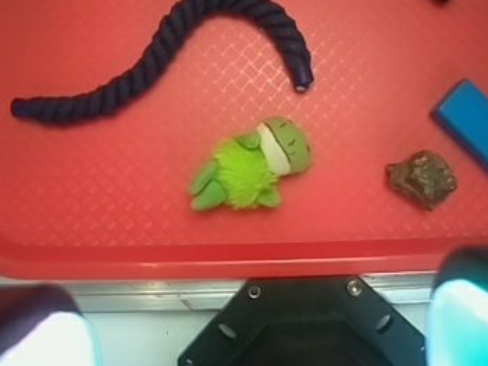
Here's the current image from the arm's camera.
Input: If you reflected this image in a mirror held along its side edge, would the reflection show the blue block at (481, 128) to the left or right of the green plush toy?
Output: Left
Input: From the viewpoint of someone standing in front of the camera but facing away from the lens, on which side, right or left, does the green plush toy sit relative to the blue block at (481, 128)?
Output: Left
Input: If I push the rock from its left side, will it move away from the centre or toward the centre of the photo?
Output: Away from the centre
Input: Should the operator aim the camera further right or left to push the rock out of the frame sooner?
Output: Left
